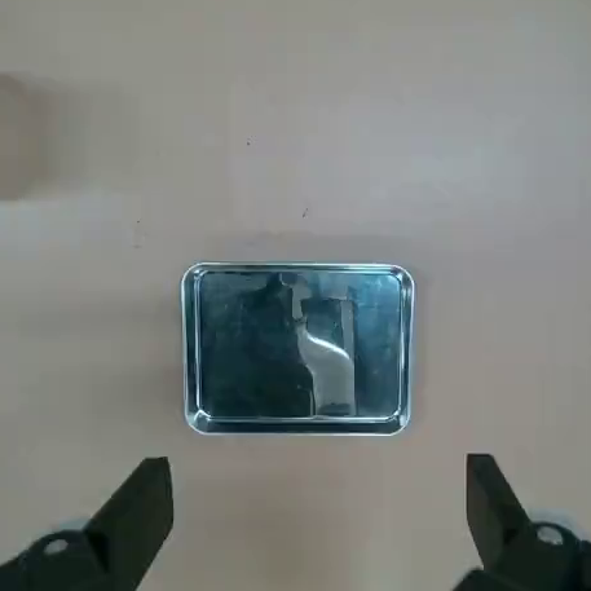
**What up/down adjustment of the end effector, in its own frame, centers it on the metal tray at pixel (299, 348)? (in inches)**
The TCP, moving up or down in the end effector's frame to center on the metal tray at pixel (299, 348), needs to go 2.9 inches down.

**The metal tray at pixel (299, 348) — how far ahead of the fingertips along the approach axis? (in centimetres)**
About 42.9 centimetres along the axis.

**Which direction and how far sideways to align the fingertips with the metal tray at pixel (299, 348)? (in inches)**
For the metal tray at pixel (299, 348): 2.1 inches to the left.

